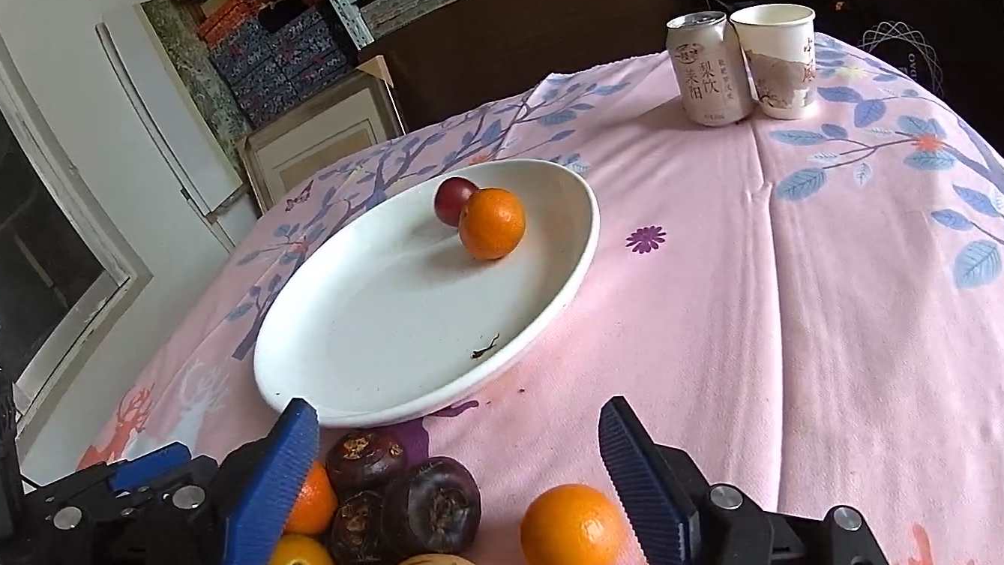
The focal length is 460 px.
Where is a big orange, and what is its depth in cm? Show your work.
Location: (493, 214)
Opposite edges: (491, 187), (491, 259)
Apparent span = 259 - 187 = 72 px
Physical span ~ 4.6 cm
Depth = focal length * physical span / apparent span = 460 * 4.6 / 72 = 29.4 cm
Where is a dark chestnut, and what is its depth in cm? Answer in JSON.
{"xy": [430, 506], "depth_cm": 16.5}
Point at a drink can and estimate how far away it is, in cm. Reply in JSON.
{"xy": [705, 48], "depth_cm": 28.6}
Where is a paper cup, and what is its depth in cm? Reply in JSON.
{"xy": [776, 34], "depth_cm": 23.8}
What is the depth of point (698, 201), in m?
0.268
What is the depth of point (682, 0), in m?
0.828
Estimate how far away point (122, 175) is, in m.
1.121
